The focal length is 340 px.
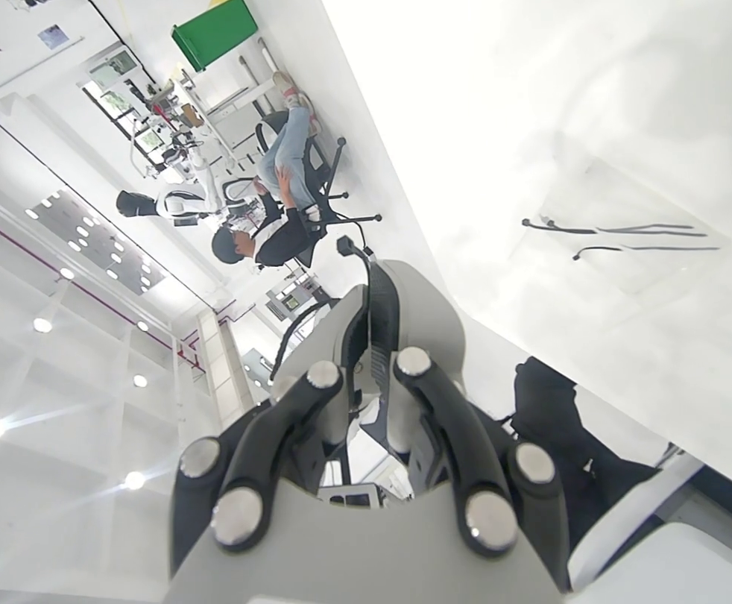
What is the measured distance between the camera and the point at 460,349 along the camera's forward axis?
0.099 m

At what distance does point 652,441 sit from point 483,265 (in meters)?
1.758

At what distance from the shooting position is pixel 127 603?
3.295 metres

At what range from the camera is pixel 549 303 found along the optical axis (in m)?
0.359

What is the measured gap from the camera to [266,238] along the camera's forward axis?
2440 millimetres

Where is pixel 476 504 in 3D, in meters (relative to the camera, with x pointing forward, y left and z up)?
(0.060, -0.019, -0.035)

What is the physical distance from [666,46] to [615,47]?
22 mm

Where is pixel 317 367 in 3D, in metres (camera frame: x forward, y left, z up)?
(0.086, 0.012, -0.016)

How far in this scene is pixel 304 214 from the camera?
2231 millimetres

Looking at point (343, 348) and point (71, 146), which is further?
point (71, 146)

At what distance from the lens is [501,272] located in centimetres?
39.5

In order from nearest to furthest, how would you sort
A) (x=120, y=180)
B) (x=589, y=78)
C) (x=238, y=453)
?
(x=238, y=453), (x=589, y=78), (x=120, y=180)

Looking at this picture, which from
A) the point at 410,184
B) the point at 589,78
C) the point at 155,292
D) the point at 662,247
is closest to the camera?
the point at 589,78

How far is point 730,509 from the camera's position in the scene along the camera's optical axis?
1.877 ft

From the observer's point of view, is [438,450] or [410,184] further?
[410,184]

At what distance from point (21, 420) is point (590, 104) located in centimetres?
474.1

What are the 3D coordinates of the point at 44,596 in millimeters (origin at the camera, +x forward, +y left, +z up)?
(2892, 2652, -2410)

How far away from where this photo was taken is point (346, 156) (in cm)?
227.2

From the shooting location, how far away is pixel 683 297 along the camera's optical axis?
0.223 m

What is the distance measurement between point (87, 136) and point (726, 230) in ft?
21.488

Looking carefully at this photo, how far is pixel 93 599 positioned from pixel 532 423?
4.237 m

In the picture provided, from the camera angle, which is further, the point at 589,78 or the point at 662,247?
the point at 662,247

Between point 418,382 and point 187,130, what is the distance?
9.256 ft
